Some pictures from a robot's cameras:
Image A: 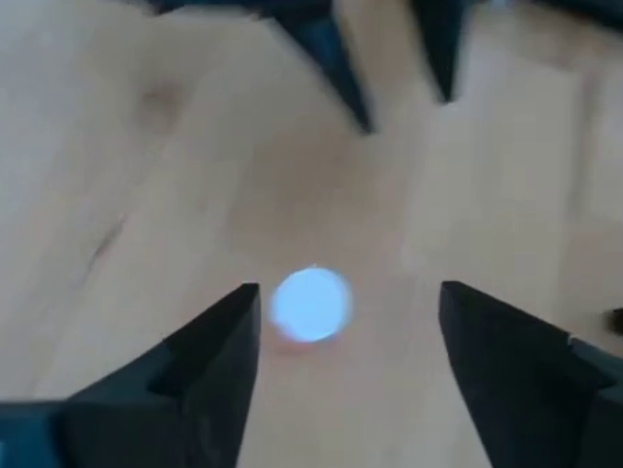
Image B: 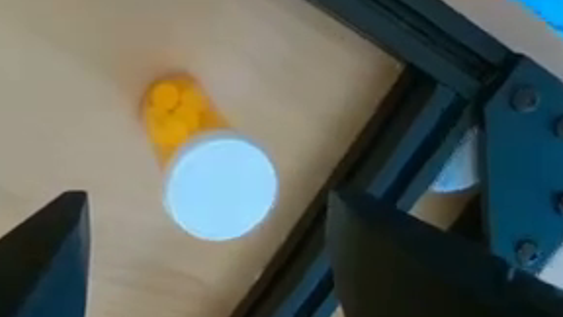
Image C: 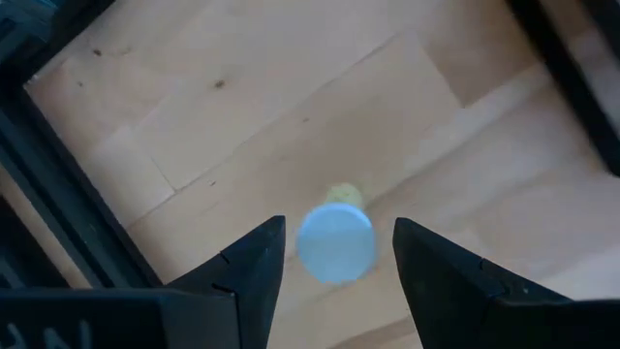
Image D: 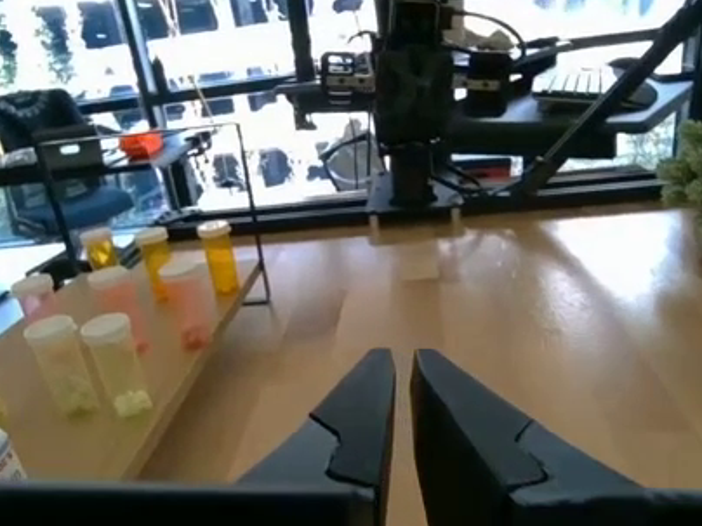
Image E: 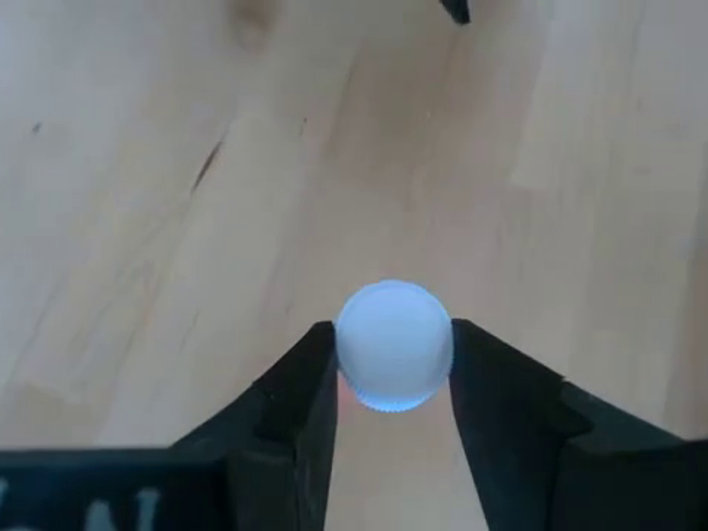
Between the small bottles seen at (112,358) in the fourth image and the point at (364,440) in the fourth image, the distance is 12 in.
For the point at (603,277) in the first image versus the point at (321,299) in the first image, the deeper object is the point at (603,277) in the first image.
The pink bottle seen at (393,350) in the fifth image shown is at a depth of 4 in.
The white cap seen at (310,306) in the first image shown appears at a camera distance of 6 in.
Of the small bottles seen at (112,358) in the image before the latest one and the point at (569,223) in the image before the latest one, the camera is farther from the point at (569,223) in the image before the latest one.
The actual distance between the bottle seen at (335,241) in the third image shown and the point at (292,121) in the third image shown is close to 3 in.
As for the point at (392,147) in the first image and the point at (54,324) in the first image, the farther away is the point at (392,147) in the first image.
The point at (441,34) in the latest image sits 10 in from the camera.
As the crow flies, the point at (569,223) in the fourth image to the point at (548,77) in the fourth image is 18 in.
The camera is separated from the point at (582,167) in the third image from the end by 6 in.
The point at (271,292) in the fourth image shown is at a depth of 25 in.
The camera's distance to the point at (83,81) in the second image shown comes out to 7 in.
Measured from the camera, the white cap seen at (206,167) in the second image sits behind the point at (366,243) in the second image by 2 in.
